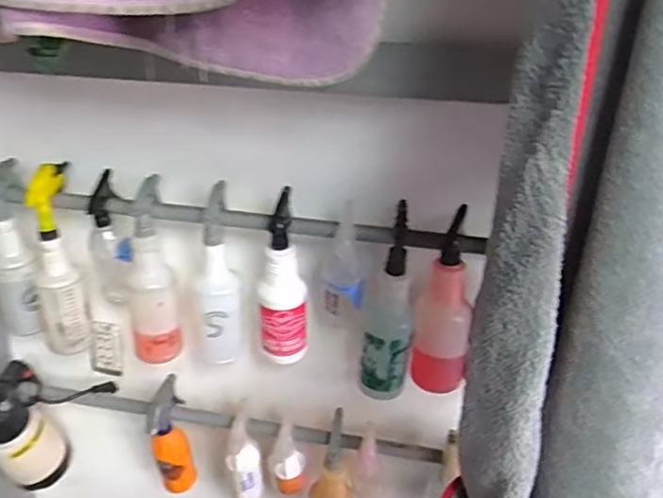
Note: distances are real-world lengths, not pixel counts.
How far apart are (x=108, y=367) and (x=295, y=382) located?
1.282 ft

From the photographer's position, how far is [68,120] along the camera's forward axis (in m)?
1.040

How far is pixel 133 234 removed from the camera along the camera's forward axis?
2.974 feet

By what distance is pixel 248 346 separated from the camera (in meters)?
1.061

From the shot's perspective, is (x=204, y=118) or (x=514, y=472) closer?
(x=514, y=472)

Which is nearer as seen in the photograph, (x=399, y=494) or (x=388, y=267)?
(x=388, y=267)

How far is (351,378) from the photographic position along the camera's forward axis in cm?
105.9

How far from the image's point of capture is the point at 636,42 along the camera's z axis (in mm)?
405

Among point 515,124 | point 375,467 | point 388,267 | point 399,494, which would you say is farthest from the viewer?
point 399,494

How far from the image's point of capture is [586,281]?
44.8 centimetres

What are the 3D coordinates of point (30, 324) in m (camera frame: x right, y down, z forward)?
(-0.539, 0.135, 0.986)

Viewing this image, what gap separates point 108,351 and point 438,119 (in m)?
0.780

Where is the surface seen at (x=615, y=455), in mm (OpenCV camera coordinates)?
(220, 161, 457)

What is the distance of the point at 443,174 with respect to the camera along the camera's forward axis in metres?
0.877

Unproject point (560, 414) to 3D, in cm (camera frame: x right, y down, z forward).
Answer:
(18.8, 13.7, 48.2)

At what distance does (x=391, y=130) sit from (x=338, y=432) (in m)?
0.530

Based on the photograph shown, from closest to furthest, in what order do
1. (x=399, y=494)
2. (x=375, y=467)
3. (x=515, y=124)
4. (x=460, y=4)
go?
(x=515, y=124) → (x=460, y=4) → (x=375, y=467) → (x=399, y=494)

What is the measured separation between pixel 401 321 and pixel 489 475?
38.0 cm

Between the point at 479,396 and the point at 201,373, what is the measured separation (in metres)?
0.690

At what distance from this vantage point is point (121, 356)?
3.696 feet

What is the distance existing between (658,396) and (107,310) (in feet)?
3.110

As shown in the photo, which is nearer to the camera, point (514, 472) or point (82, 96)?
point (514, 472)

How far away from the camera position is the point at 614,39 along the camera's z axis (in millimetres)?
422
